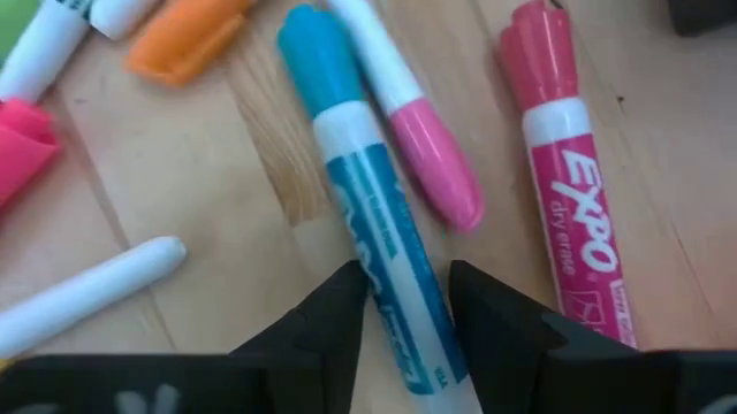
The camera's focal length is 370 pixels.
What's the camera's distance to pixel (716, 55)?
roughly 11.5 cm
Estimate depth: pixel (334, 270).
roughly 10.6 cm
Checking: how far is pixel (638, 54) from my camera right now?
roughly 11.3 cm
Would pixel (111, 150) be more than 6 cm from the camera in this shot? (yes/no)
yes
Determine whether pixel (20, 108) is located at a distance greater than 4 cm from the camera. (yes/no)
yes
Is it more than 7 cm from the camera to pixel (484, 251)? (yes/no)
yes
What's the 3D distance pixel (666, 122) to pixel (111, 150)?
roughly 16.3 cm
does pixel (666, 122) exceed 20 cm in distance from the camera
(yes/no)
no
